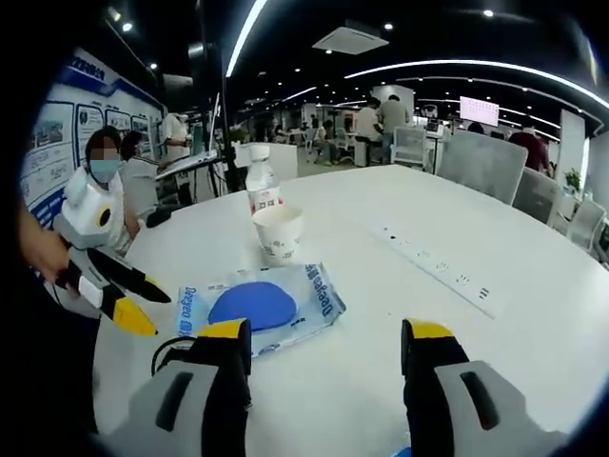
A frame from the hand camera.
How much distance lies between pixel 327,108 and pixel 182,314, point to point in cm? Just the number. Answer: 597.5
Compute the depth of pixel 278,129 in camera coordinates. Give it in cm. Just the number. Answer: 505.8
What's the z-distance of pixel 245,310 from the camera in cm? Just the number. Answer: 23.3
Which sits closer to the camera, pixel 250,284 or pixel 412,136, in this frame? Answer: pixel 250,284
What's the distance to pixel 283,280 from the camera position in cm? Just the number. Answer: 28.4
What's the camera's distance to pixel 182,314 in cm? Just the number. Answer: 21.0
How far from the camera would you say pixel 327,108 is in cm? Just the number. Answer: 493.2
